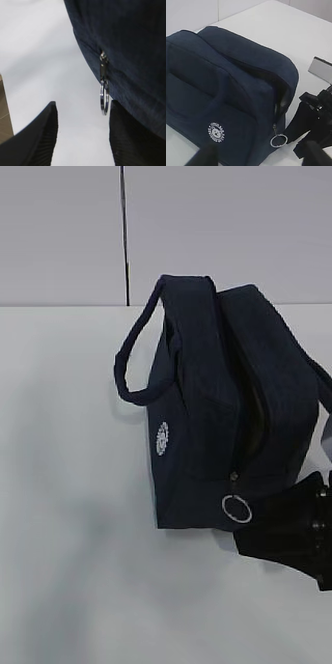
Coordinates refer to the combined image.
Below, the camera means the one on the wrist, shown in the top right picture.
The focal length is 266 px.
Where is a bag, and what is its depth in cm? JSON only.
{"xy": [217, 89], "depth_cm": 38.7}
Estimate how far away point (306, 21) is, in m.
0.93
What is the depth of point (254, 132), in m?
0.40
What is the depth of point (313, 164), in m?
0.10
